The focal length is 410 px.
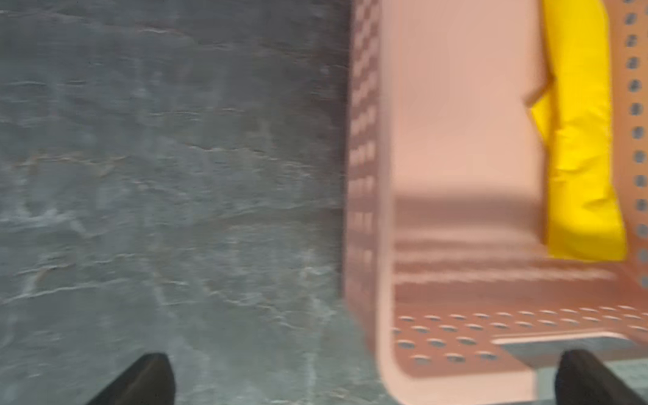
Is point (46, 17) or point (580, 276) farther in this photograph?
point (580, 276)

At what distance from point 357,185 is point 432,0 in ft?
0.418

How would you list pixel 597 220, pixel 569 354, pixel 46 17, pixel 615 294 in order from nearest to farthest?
pixel 569 354 < pixel 46 17 < pixel 597 220 < pixel 615 294

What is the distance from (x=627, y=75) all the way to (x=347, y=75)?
0.195 metres

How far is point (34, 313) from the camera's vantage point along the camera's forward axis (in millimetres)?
202

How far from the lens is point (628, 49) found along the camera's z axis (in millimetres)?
255

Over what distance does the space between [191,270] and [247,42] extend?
0.115m

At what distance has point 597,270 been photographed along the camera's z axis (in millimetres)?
268

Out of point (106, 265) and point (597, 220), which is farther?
point (597, 220)

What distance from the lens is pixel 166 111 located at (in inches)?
8.36

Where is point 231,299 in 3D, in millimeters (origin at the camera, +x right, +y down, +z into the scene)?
(-45, 44, 220)

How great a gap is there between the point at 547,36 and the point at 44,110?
29.1cm

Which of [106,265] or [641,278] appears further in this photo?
[641,278]

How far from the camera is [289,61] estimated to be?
22.5cm

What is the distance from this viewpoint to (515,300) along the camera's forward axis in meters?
0.251

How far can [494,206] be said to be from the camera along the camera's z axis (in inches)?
9.88

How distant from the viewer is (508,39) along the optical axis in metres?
0.252

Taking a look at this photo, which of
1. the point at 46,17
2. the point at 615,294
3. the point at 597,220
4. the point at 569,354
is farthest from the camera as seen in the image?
the point at 615,294

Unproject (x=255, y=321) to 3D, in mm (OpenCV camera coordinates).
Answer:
(-33, 55, 222)

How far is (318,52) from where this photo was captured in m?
0.228

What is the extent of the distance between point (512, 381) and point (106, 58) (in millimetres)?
226

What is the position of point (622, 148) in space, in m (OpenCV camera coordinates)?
(0.204, -0.034, 0.263)

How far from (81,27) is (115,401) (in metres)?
0.185
